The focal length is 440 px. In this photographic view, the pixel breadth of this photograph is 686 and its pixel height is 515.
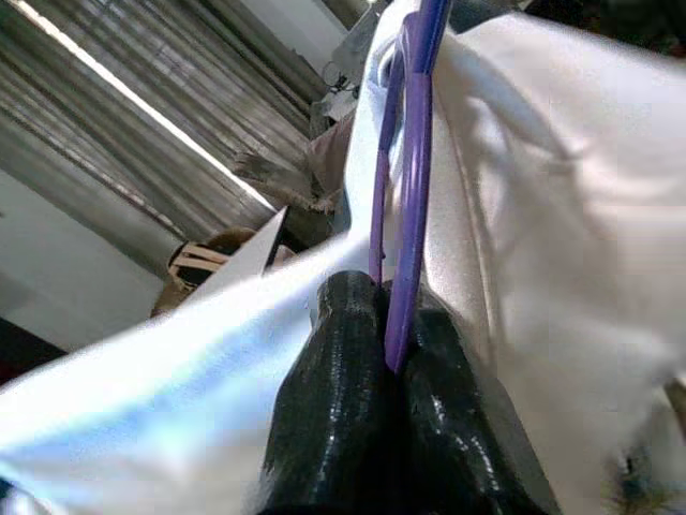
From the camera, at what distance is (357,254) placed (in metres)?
0.117

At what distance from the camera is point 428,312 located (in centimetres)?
7.5

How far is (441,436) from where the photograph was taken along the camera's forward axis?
0.057 meters

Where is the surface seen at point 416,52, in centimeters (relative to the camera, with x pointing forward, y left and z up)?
(8.2, -1.4, 3.9)

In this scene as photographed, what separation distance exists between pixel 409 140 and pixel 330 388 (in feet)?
0.146

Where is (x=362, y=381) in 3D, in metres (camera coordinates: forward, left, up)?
(0.061, -0.003, -0.018)

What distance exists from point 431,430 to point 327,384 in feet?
0.050

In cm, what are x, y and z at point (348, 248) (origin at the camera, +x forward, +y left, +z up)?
(11.8, -0.2, 0.2)

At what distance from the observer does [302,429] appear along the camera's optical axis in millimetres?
57

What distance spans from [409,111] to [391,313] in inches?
1.47

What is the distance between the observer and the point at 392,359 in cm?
6.8

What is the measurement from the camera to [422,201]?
0.072 meters

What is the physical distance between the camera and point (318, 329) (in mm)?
73

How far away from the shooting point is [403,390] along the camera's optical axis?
0.216 ft

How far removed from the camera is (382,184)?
123mm

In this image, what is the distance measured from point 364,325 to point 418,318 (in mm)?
10
